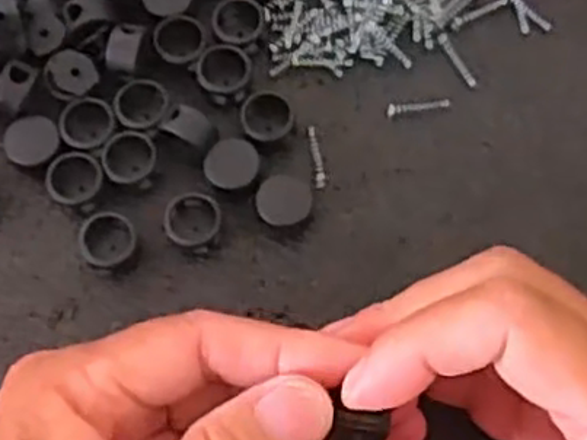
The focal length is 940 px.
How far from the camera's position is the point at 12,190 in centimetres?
28.8

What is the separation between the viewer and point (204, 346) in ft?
0.71

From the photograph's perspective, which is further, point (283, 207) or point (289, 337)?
point (283, 207)

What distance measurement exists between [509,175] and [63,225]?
0.452 feet

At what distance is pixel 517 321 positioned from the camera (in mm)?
194

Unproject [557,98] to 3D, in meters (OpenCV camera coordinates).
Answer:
(0.083, -0.038, 0.298)

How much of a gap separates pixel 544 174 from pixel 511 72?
3.5cm

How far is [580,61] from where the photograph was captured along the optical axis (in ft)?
0.99

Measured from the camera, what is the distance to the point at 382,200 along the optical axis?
288mm

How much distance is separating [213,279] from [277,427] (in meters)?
0.08

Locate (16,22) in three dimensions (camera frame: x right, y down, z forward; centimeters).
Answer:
(-8.6, -6.1, 29.1)

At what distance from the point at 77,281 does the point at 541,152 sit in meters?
0.15

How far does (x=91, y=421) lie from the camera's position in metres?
0.21

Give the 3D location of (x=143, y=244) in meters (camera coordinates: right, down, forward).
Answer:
(-0.046, 0.007, 0.283)

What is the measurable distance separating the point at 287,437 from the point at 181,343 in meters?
0.03

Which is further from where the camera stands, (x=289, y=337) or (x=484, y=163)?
(x=484, y=163)

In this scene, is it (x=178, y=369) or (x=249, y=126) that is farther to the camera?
(x=249, y=126)

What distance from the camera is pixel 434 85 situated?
300mm

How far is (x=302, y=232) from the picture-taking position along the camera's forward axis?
28.5cm

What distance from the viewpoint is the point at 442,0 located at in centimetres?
30.5

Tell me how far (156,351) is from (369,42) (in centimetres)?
13.3
